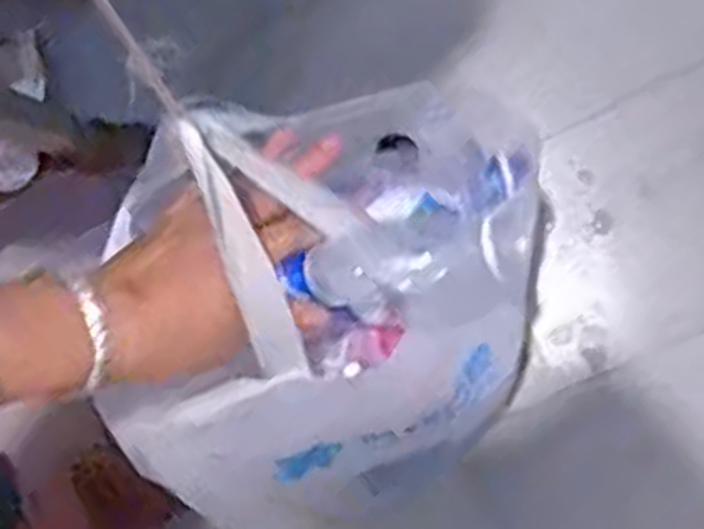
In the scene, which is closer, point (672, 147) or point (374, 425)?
point (374, 425)

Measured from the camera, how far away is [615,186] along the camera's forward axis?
89.4 cm

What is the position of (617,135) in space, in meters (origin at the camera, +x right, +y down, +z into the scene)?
(0.214, -0.104, 0.889)

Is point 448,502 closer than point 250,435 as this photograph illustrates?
No

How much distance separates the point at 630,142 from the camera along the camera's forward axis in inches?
34.87

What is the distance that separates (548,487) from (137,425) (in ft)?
1.42

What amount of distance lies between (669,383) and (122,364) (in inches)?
21.59

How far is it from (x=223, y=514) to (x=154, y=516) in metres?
0.22

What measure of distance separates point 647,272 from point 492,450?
19.7 centimetres

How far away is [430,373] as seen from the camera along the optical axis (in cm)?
64.8

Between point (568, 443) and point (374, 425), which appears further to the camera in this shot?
point (568, 443)

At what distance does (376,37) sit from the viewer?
92.6 centimetres

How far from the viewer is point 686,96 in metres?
0.87

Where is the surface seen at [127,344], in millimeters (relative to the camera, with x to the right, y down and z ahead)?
(-100, 35, 476)

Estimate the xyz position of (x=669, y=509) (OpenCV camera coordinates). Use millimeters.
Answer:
(259, 200, 893)

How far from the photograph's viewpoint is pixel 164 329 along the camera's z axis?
1.594ft

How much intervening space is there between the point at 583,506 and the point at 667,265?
212 mm

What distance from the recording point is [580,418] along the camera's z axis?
2.982 ft

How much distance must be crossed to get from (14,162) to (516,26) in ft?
1.37

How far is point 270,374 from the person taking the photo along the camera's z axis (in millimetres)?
560

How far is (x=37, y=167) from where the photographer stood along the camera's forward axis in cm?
79.7
